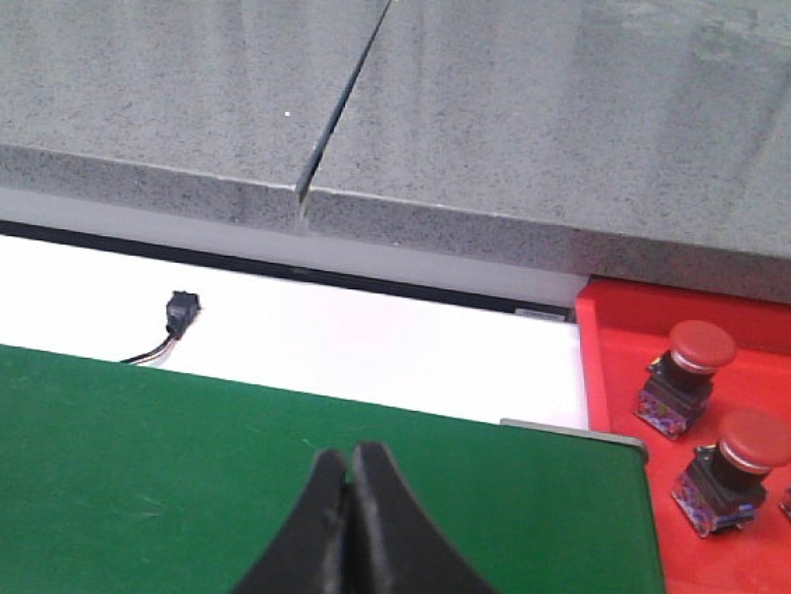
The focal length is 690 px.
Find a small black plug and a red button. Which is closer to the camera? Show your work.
Small black plug: pixel (183, 308), depth ≈ 51.5 cm
Red button: pixel (702, 343), depth ≈ 41.7 cm
Comparison: 41.7 < 51.5
Answer: red button
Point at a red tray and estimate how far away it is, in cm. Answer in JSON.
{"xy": [735, 573], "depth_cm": 38.8}
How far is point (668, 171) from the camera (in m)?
0.536
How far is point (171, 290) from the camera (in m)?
0.547
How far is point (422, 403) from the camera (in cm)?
47.4
